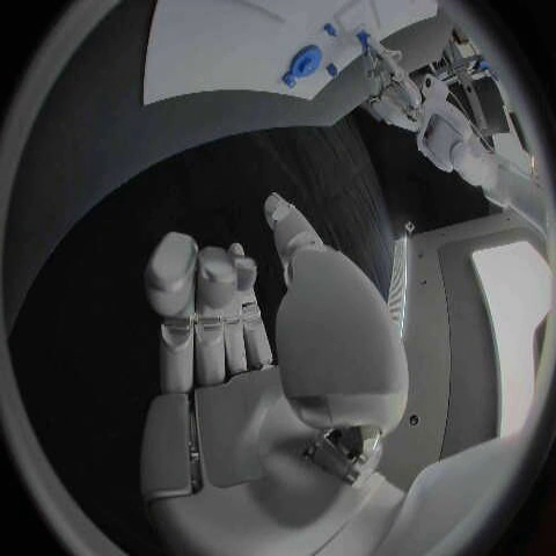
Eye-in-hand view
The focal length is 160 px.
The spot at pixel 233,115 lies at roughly 229mm from the camera.
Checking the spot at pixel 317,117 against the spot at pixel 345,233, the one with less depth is the spot at pixel 317,117.
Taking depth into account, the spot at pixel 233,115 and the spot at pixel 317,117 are 406mm apart.
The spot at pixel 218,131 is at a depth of 248mm.
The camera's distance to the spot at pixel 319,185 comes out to 1067mm.
